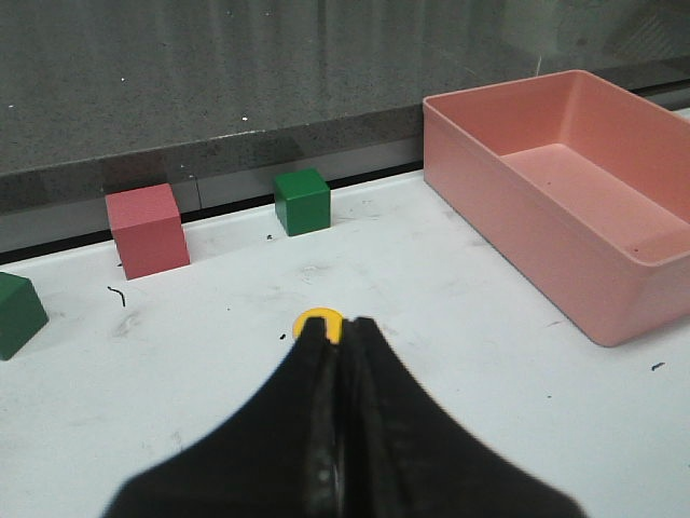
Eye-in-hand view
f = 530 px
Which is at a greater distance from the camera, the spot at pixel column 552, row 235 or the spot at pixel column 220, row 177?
It would be the spot at pixel column 220, row 177.
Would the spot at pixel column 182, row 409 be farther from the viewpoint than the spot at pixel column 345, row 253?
No.
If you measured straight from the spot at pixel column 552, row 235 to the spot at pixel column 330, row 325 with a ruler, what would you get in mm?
I get 205 millimeters.
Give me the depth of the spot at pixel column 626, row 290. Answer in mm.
The camera is 400 millimeters from the spot at pixel column 626, row 290.
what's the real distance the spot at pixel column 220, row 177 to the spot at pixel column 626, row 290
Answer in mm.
About 395 millimeters.
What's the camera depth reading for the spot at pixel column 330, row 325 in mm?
About 438 millimeters from the camera.
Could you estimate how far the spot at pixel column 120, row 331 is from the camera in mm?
I'd estimate 455 millimeters.
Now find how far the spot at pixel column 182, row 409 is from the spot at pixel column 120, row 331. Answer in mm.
I'd say 104 millimeters.
